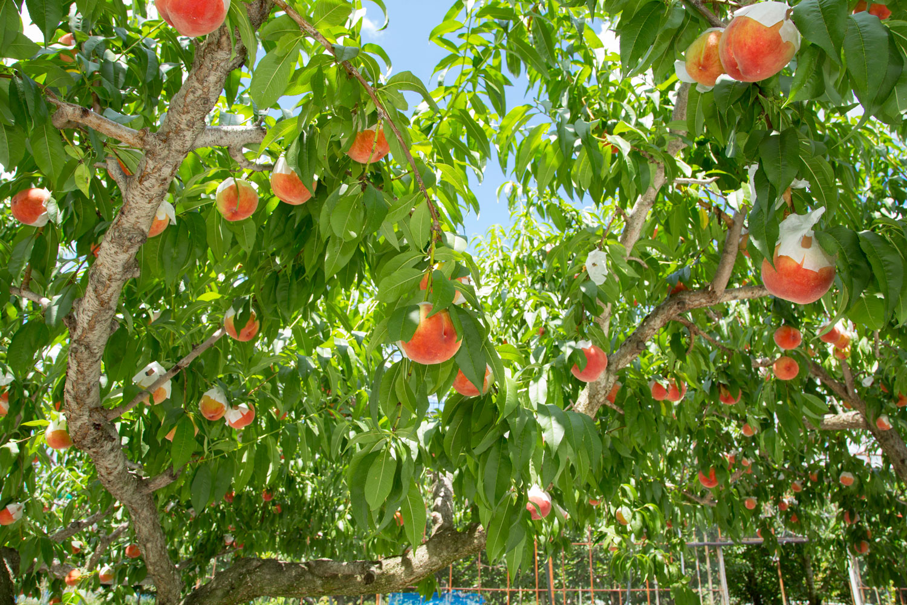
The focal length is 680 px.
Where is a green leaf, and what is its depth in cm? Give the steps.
Pixel: (883, 268)
Edge pixels: (872, 232), (893, 311)
Apparent size = sqrt((893 - 872)^2 + (311 - 232)^2) = 82 px
Actual size: about 10.0 cm
Depth = focal length * actual size / apparent size = 680 * 10.0 / 82 = 82.9 cm
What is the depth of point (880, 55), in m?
0.725
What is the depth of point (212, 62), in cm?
109.5
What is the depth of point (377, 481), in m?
1.008
